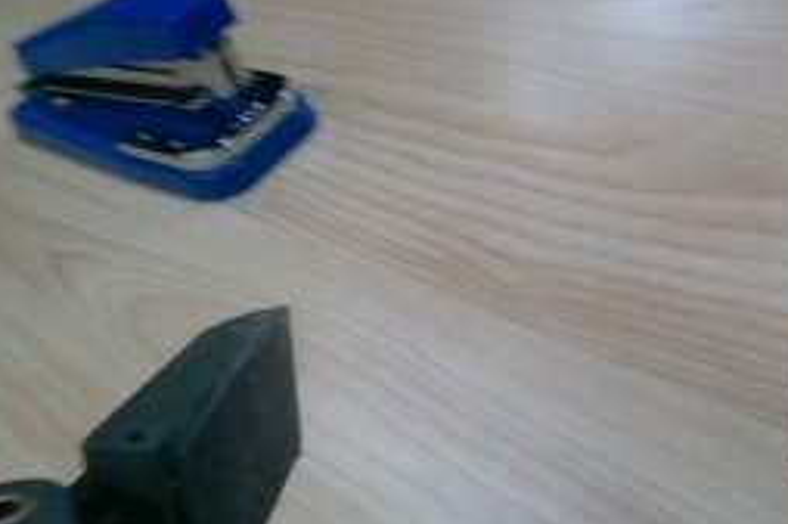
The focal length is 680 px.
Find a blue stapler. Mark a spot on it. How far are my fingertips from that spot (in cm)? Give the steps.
Where the fingertips would meet: at (548, 352), depth ≈ 11.2 cm
Blue stapler: at (147, 103), depth ≈ 24.6 cm
Ahead = object depth - fingertip depth = 24.6 - 11.2 = 13.4 cm
Right of the fingertips ≈ -13.6 cm
Down from the fingertips ≈ -8.3 cm
Distance = √(ahead² + right² + down²) = √(13.4² + (-13.6)² + (-8.3)²) = 20.8 cm
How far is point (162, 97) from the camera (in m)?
0.239
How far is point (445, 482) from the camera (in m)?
0.144
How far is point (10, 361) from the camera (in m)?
0.192
